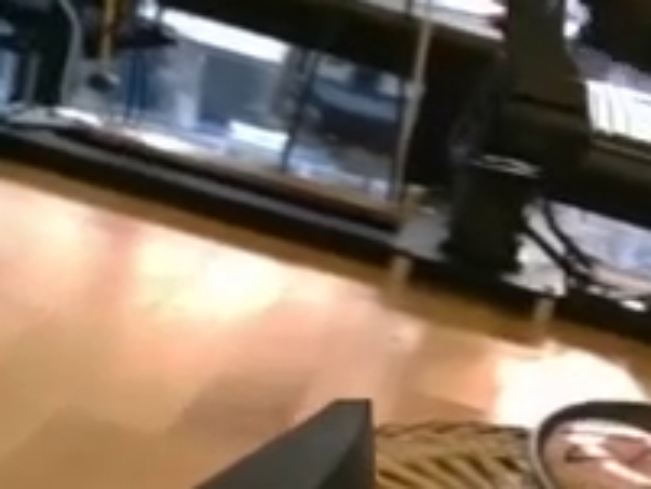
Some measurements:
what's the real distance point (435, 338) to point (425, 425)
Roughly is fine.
142 mm
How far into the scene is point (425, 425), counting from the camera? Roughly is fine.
536 mm
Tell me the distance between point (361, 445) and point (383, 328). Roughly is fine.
570 mm
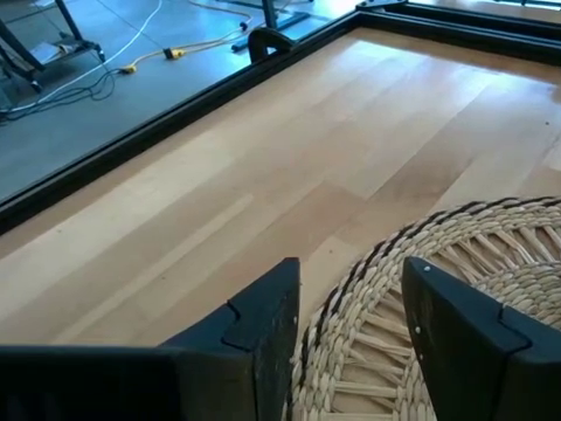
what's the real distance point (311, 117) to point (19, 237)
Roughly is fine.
306 mm
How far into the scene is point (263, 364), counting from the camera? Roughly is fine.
67 mm
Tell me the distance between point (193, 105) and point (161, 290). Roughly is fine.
251 mm
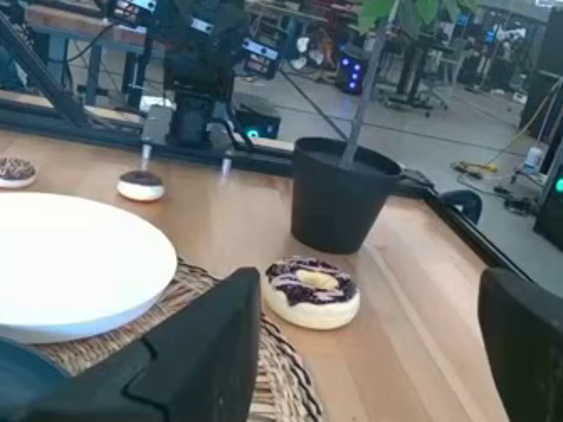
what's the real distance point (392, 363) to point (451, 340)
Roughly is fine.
82 mm
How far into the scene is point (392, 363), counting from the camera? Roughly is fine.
425 mm
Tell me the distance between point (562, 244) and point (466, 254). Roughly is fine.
3499 mm
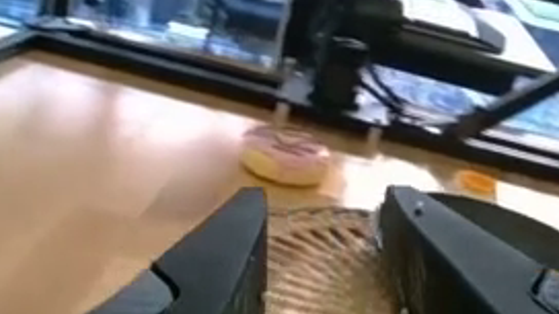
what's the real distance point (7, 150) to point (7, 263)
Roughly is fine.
162 mm
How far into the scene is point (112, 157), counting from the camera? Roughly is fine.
570 mm
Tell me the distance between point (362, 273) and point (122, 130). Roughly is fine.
277 mm
